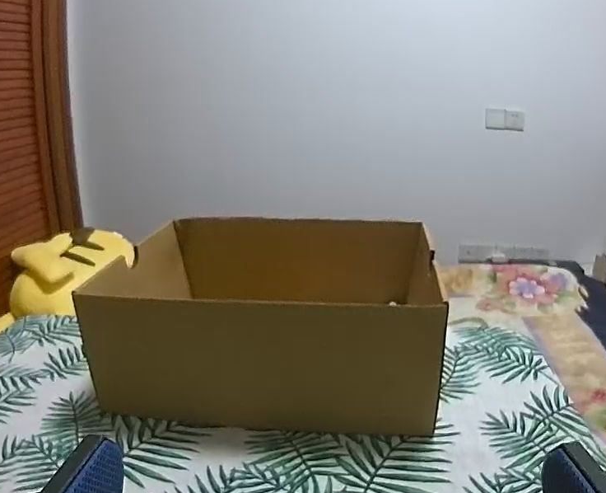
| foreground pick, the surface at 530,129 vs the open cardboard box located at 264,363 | the open cardboard box located at 264,363 |
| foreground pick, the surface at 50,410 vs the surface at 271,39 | the surface at 50,410 |
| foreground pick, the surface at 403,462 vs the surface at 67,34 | the surface at 403,462 |
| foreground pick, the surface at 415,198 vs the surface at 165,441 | the surface at 165,441 |
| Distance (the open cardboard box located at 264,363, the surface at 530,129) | 6.6 ft |
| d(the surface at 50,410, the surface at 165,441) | 0.4 ft |
